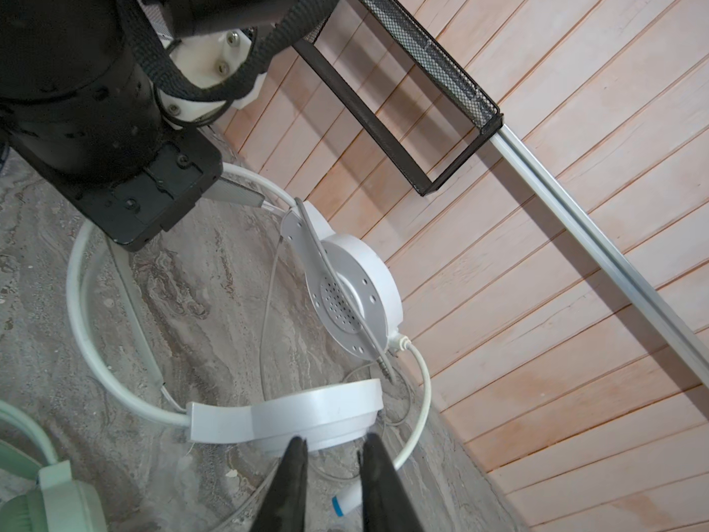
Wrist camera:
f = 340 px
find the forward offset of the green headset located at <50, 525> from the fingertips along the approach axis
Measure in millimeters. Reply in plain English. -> Along the tool axis, the green headset located at <50, 525> sits beyond the tool tip by 45 mm.
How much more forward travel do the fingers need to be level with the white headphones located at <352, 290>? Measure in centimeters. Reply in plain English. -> The gripper's remaining advance to be level with the white headphones located at <352, 290> is 15.4 cm.
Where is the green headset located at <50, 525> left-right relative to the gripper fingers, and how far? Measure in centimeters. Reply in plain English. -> The lateral move that lines the hand up with the green headset located at <50, 525> is 15.4 cm to the left.
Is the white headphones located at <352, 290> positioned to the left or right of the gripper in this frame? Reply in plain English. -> In the photo, the white headphones located at <352, 290> is found to the right of the gripper.
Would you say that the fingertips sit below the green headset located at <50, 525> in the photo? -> No.
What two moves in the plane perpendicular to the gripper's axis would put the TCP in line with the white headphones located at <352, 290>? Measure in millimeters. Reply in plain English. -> To line the gripper up with the white headphones located at <352, 290> in its own frame, it should move 17 mm to the right and 46 mm down.
